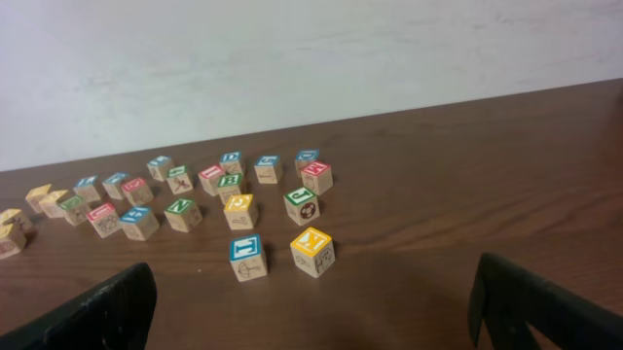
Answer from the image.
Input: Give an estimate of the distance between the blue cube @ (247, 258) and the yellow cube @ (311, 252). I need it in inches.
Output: ~2.4 inches.
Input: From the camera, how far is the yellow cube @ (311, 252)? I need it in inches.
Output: ~11.4 inches.
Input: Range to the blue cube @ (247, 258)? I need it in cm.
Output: ~29.8 centimeters.
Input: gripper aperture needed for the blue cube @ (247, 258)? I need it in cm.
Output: ~3.3 centimeters.
